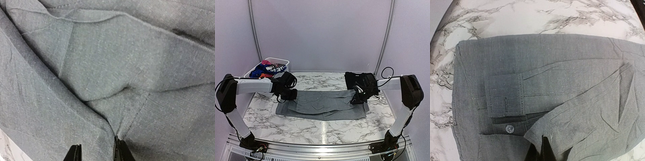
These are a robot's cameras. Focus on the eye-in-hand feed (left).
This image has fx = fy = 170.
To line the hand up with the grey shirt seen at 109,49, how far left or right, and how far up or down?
0.4 inches right, then 2.1 inches up
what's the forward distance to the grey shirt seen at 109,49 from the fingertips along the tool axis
around 1.3 inches
